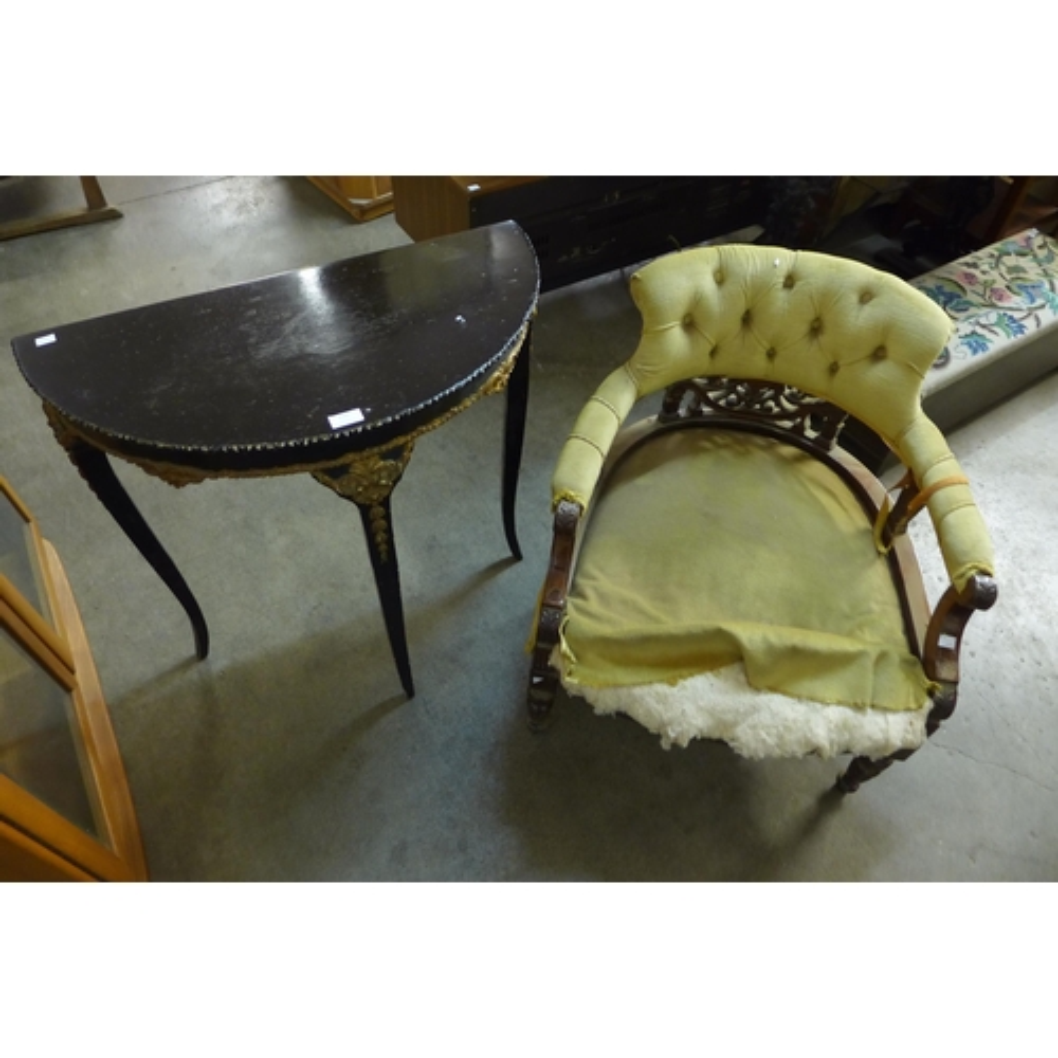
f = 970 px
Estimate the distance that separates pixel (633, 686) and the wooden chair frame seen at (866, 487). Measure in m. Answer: ~0.51 m
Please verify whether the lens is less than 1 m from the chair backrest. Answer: No
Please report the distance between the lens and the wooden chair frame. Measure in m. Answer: ~1.52 m
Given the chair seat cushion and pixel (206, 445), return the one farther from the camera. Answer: The chair seat cushion
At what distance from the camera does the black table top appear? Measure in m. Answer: ~1.30 m
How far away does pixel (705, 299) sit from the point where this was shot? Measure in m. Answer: ~1.43 m
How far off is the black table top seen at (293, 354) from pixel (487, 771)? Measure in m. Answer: ~0.77 m
